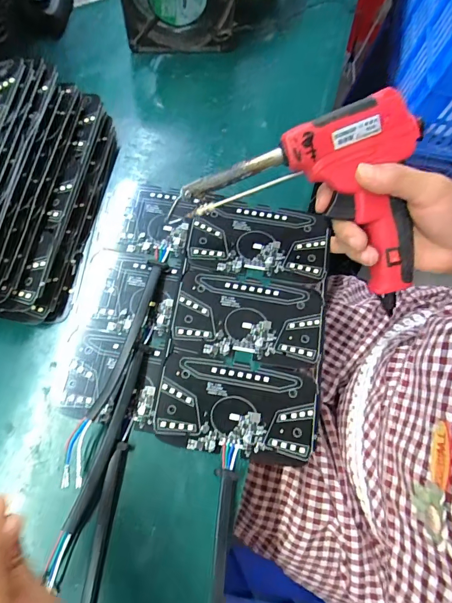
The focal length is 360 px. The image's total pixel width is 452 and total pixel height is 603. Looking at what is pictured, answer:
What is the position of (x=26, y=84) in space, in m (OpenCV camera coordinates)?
(-0.178, -0.189, 0.306)

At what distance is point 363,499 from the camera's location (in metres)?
0.367

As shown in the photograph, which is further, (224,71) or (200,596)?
(224,71)

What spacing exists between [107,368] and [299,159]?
230 mm

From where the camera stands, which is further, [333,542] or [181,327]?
[333,542]

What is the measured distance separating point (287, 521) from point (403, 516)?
128mm

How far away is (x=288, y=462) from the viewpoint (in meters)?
0.295

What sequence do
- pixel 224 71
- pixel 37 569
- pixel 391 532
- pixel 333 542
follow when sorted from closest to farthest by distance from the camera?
pixel 37 569 < pixel 391 532 < pixel 333 542 < pixel 224 71

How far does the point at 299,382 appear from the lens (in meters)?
0.317

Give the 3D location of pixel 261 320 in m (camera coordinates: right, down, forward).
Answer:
(0.028, 0.018, 0.331)

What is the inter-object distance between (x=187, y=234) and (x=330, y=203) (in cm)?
13.1

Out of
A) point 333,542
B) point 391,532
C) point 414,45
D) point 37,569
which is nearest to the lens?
point 37,569

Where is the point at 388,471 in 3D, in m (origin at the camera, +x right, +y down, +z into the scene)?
(0.125, 0.136, 0.300)

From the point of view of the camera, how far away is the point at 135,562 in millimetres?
263

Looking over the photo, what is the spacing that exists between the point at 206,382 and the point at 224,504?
94mm

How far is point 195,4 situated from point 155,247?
26.1 centimetres

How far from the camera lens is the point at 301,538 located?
0.355 metres

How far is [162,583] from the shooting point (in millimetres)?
257

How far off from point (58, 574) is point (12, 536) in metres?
0.126

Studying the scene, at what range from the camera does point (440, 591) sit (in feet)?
0.786

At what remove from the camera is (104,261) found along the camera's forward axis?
1.113 feet

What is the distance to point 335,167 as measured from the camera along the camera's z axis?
0.288m
